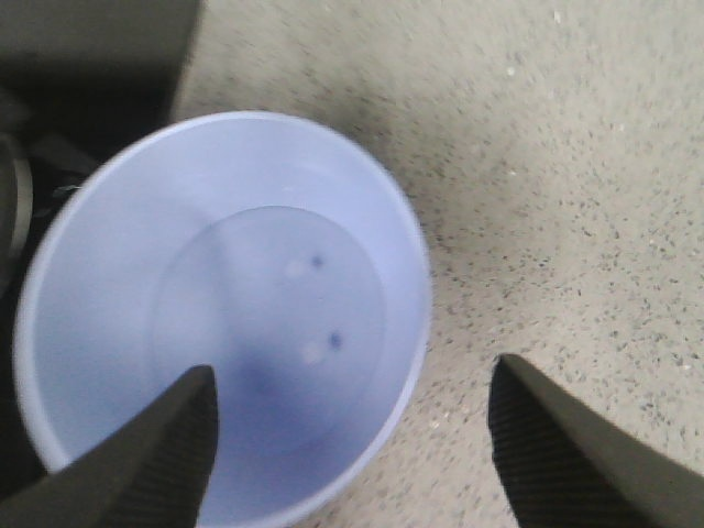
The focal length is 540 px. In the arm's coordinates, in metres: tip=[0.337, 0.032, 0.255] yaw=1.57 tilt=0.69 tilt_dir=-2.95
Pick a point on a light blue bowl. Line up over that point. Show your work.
Light blue bowl: at (245, 244)
Going straight down, the gripper lands at: (388, 408)
Error right in the image ≈ -0.067 m
Error up in the image ≈ 0.077 m
Image right, in the arm's axes = (cos(yaw), sin(yaw)) = (cos(1.57), sin(1.57)) = (0.001, 1.000)
Image up, in the arm's axes = (-sin(yaw), cos(yaw)) = (-1.000, 0.001)
Move = error right × image right + error up × image up = -0.067 × (0.001, 1.000) + 0.077 × (-1.000, 0.001) = (-0.077, -0.067) m
Target = tip + move = (0.337, 0.032) + (-0.077, -0.067) = (0.260, -0.035) m
Distance to move = √((-0.077)² + (-0.067)²) = 0.102 m
Lined up to begin with (within 0.02 m)? 0.102 ≥ 0.02, so no
